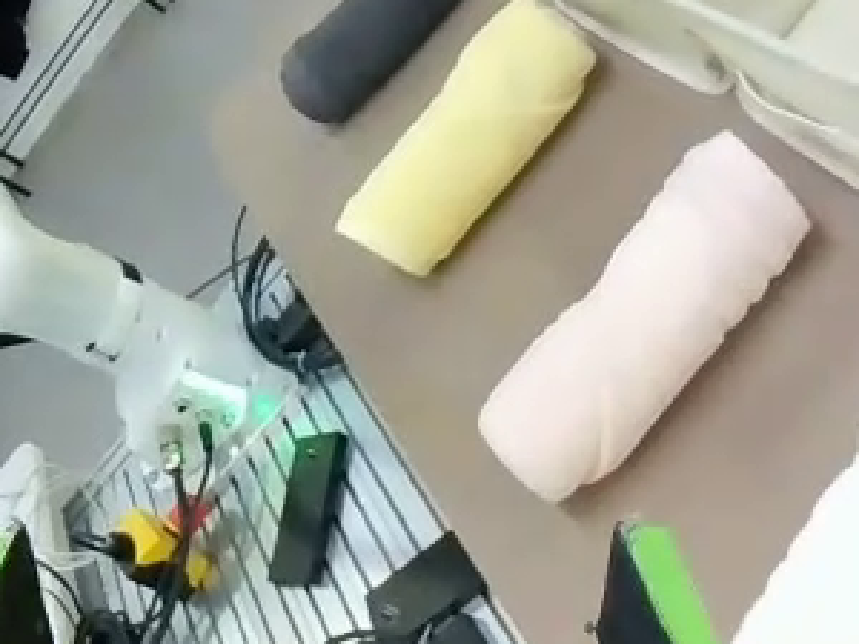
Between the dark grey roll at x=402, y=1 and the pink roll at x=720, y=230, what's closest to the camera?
The pink roll.
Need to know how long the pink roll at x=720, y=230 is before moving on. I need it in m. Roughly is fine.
Around 0.22 m.
